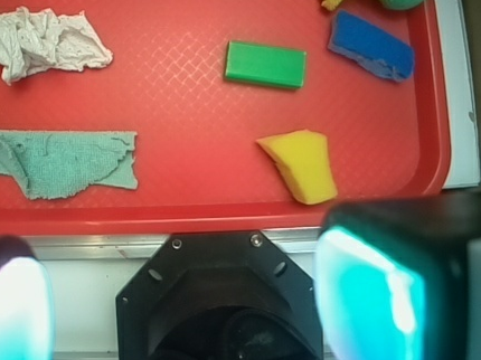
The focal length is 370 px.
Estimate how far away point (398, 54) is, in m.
0.278
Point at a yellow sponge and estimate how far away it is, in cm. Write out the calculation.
Pixel: (301, 168)
Edges: (290, 133), (305, 204)
Size in the image = sqrt((305 - 290)**2 + (204 - 133)**2) = 73 px
Physical size ~ 5.3 cm
Distance from the camera = focal length * physical size / size in the image = 370 * 5.3 / 73 = 26.9 cm
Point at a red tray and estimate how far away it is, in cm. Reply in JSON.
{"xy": [171, 191], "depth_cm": 28.8}
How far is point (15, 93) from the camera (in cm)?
29.2
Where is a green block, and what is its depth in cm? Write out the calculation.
Pixel: (266, 64)
Edges: (226, 59), (305, 71)
Size in the image = sqrt((305 - 226)**2 + (71 - 59)**2) = 80 px
Physical size ~ 6.2 cm
Distance from the camera = focal length * physical size / size in the image = 370 * 6.2 / 80 = 28.7 cm
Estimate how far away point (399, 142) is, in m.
0.293
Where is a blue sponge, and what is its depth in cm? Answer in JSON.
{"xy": [373, 47], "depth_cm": 27.8}
